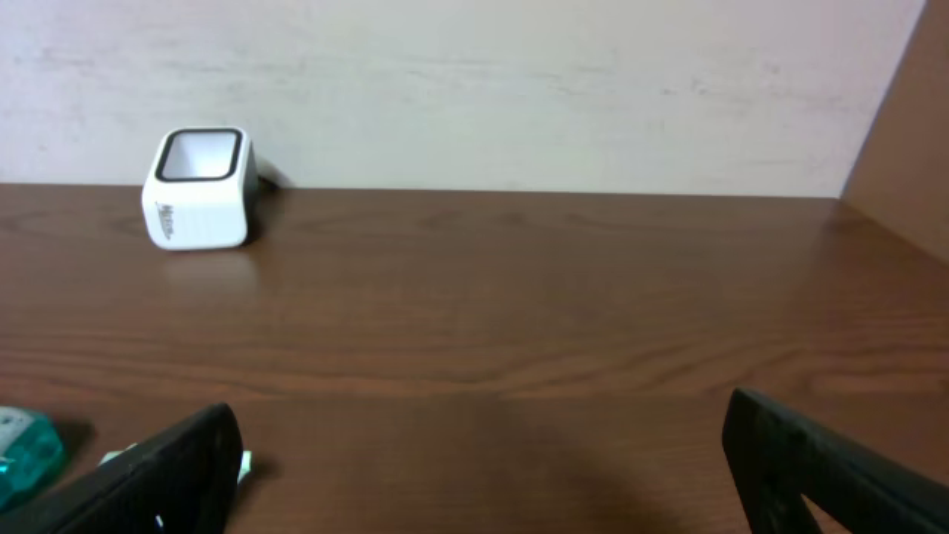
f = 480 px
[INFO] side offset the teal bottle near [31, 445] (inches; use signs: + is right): -8.8
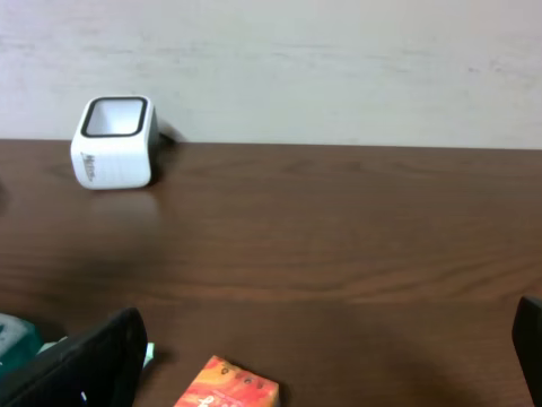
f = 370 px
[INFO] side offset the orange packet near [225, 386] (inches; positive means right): -2.4
